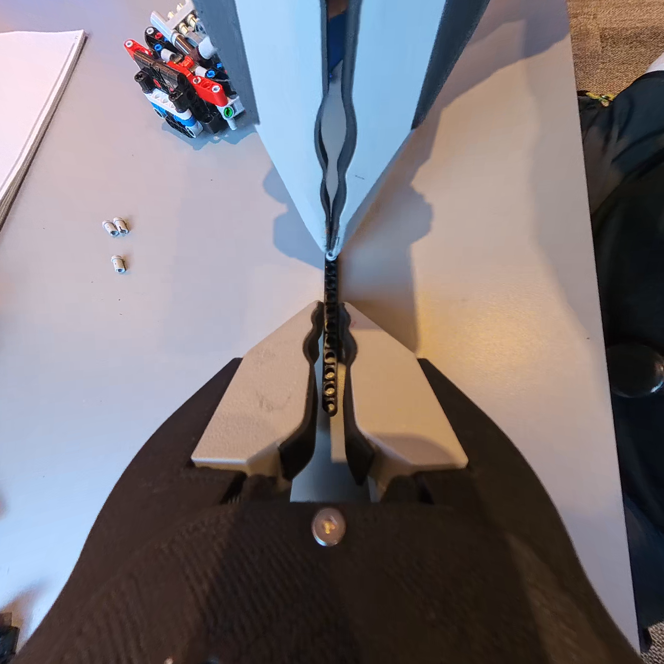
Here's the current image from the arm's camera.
Looking through the camera, pixel (408, 286) is about 6 inches away.
The camera sees pixel (310, 205) at a depth of 5 inches.
In the real scene, pixel (408, 286) and pixel (641, 302) are separated by 6 inches, point to point.
Pixel (630, 330) sits 7 inches from the camera.
Between pixel (630, 330) and pixel (148, 146), the distance is 13 inches.
The depth at pixel (578, 160) is 6 inches.
